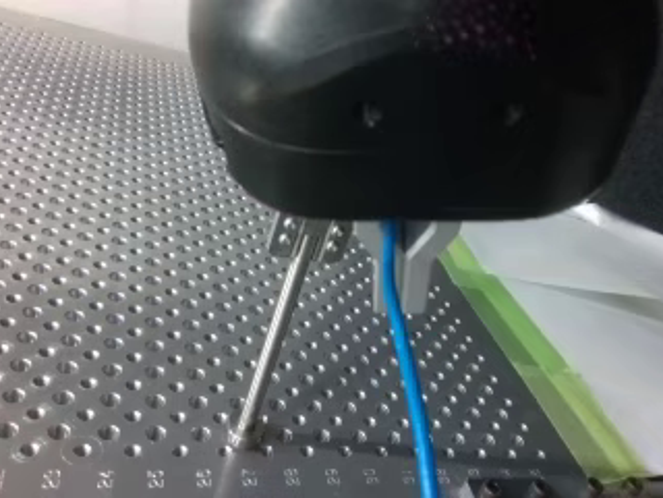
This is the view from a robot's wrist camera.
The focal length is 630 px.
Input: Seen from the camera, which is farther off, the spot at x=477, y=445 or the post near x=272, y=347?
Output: The spot at x=477, y=445.
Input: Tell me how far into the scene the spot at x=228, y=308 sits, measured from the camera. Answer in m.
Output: ~0.385 meters.
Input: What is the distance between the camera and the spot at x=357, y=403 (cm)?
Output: ~34.2 centimeters.
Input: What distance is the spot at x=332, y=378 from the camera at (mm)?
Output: ~354 millimeters.
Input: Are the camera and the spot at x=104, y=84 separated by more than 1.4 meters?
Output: No.
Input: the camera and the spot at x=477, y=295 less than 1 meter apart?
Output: Yes.
